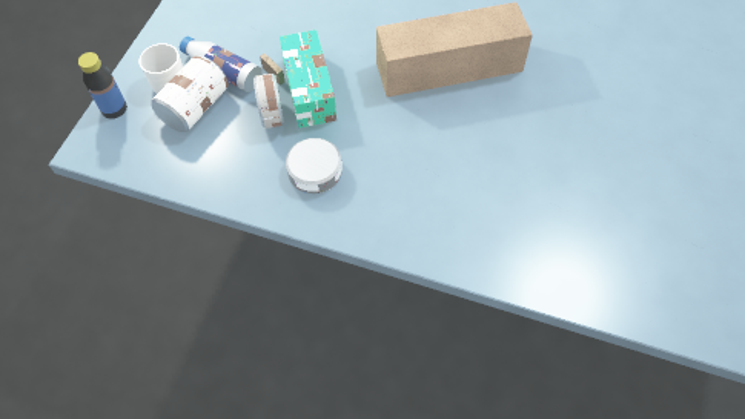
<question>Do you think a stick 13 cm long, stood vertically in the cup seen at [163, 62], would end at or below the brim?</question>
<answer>Nope</answer>
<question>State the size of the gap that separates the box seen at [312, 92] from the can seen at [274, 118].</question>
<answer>2 cm</answer>
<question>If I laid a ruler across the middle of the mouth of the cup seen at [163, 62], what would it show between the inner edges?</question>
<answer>6 cm</answer>
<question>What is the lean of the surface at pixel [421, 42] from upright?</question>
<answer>90 degrees</answer>
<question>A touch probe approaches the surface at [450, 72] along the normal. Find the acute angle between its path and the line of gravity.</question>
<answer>90 degrees</answer>
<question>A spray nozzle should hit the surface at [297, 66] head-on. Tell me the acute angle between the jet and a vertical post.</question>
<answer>0 degrees</answer>
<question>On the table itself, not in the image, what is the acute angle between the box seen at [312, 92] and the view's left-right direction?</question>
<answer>76 degrees</answer>
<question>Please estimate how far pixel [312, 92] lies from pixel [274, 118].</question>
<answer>7 cm</answer>
